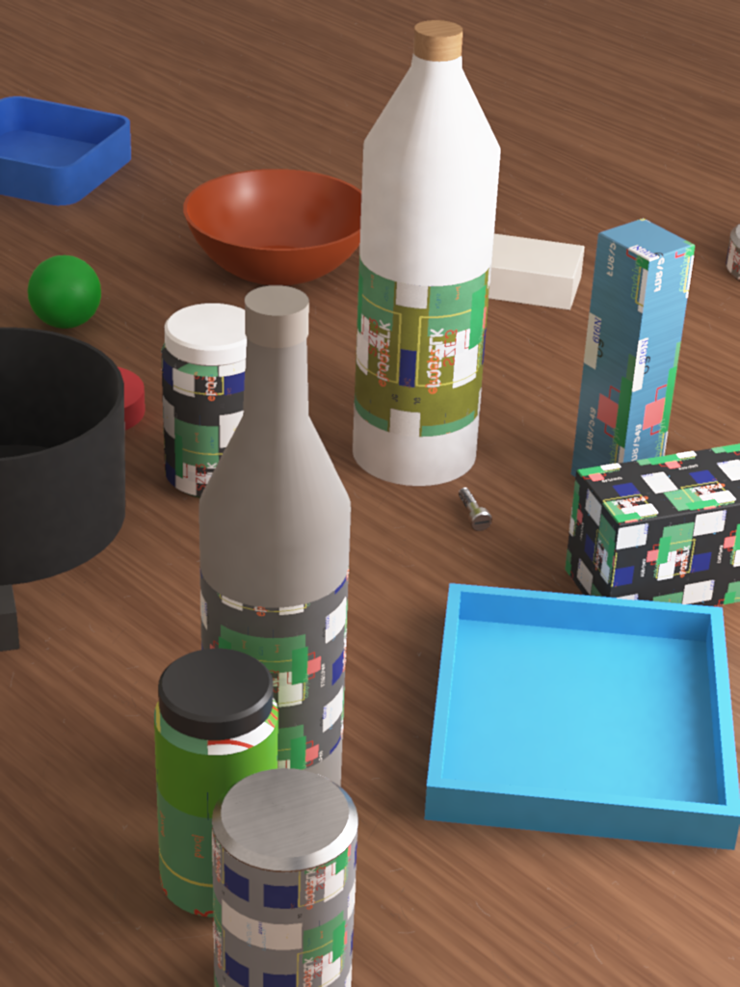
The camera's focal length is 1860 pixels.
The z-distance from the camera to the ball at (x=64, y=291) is 142 centimetres.
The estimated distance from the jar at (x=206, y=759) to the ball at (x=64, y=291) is 63 centimetres.
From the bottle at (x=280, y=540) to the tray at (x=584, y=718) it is 27 centimetres.
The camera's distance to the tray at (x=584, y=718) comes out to 108 centimetres.
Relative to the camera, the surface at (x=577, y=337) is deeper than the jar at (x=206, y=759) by 59 centimetres.
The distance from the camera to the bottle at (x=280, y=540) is 90 centimetres.
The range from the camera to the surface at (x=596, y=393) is 126 centimetres.
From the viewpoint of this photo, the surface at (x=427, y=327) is 122 centimetres away.
